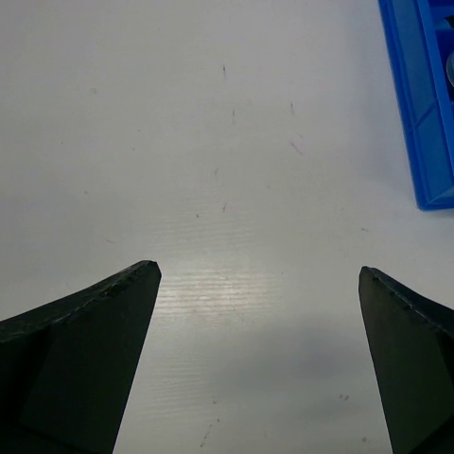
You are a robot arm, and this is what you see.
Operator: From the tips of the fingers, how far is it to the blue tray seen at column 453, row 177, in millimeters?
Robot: about 234 mm
